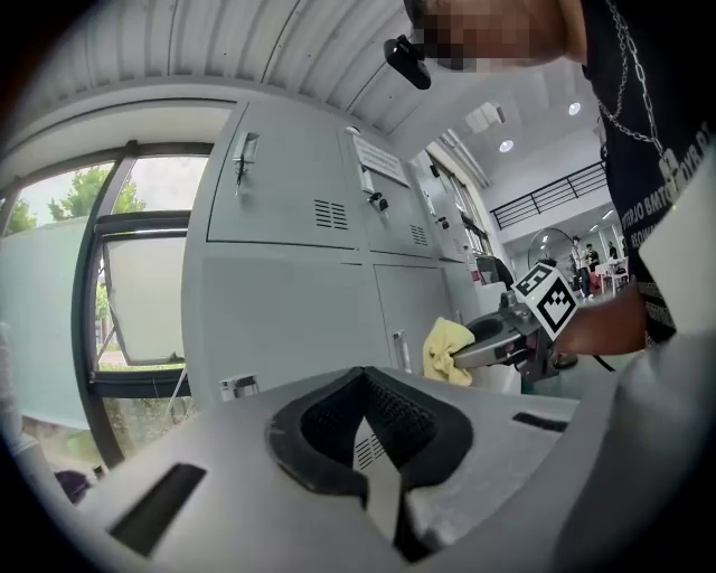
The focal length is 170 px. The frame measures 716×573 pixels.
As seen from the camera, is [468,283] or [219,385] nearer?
[219,385]

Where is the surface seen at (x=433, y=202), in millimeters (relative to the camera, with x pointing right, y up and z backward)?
(300, 334, -608)

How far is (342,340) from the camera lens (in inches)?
10.48

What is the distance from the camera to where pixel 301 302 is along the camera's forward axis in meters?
0.24

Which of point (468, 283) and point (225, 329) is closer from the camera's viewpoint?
point (225, 329)

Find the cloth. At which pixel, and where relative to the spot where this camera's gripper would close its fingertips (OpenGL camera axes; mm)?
(446,348), offset (116, -36, -105)

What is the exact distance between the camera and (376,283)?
0.34 m

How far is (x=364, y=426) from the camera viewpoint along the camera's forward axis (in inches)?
9.30

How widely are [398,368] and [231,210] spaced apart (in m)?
0.41

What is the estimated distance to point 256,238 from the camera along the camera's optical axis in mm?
230

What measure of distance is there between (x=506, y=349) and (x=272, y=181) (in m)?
0.45

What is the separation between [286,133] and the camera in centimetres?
30.2

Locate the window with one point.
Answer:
[140, 281]

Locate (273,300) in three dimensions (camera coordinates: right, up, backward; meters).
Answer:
(-0.117, -0.021, -0.218)

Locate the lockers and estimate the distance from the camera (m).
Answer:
(292, 303), 0.233 m

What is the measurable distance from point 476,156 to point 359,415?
6.79 meters

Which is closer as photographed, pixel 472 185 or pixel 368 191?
pixel 368 191

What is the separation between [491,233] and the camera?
4.33 meters

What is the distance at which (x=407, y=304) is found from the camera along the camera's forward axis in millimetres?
380

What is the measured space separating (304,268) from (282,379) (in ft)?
0.55
